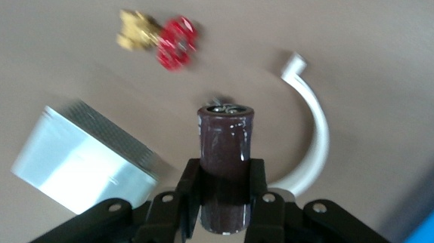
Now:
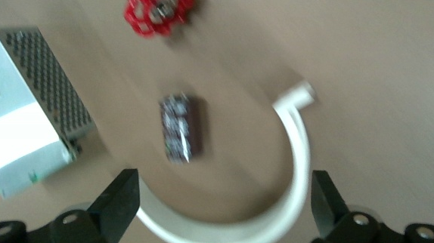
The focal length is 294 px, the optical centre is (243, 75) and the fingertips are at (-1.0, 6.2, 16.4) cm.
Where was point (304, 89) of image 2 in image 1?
[297, 59]
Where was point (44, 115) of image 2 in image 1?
[118, 155]
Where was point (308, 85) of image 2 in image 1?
[298, 55]
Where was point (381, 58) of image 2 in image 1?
[338, 18]
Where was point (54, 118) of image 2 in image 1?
[126, 156]
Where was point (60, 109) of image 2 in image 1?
[127, 149]
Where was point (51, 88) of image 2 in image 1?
[113, 137]
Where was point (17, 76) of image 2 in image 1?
[87, 136]
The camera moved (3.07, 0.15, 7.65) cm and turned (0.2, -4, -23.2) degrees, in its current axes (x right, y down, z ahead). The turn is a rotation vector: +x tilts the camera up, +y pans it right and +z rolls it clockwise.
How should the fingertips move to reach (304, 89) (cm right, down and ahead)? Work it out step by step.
Match in image 1: (297, 59)
Lens distortion: small
Corrected for the turn = (297, 59) rotated by (-0.2, 4, 23.2) degrees = (320, 87)
Shift in x = 320 - 304 = 16 px
Pixels from centre = 320 - 243 = 77 px
Depth = (focal length * move right - pixels from centre * move ahead) / shift = (294 * 3.07 - 77 * 7.65) / 16 = (902.58 - 589.05) / 16 = 313.53 / 16 = 19.6 cm
Right of the camera = (x - centre x) * depth / focal length = (304 - 243) * 19.6 / 294 = 4.1 cm
Down from the camera = (y - centre y) * depth / focal length = (89 - 75) * 19.6 / 294 = 0.9 cm
From the fingertips = (right, down, depth) - fingertips = (4.1, 0.9, 19.6) - (-1.0, 6.2, 16.4) = (5.1, -5.3, 3.2) cm
Is that point where the fingertips would close? no
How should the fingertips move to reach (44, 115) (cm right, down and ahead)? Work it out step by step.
Match in image 1: (118, 155)
Lens distortion: small
Corrected for the turn = (118, 155) rotated by (-0.2, 4, 23.2) degrees = (120, 104)
Shift in x = 120 - 44 = 76 px
Pixels from centre = 120 - 243 = -123 px
Depth = (focal length * move right - pixels from centre * move ahead) / shift = (294 * 3.07 - (-123) * 7.65) / 76 = (902.58 - (-940.95)) / 76 = 1843.53 / 76 = 24.3 cm
Right of the camera ~ -16.7 cm
Down from the camera ~ 3.3 cm
From the fingertips = (right, down, depth) - fingertips = (-16.7, 3.3, 24.3) - (-1.0, 6.2, 16.4) = (-15.7, -2.9, 7.9) cm
Is that point where the fingertips would close? no
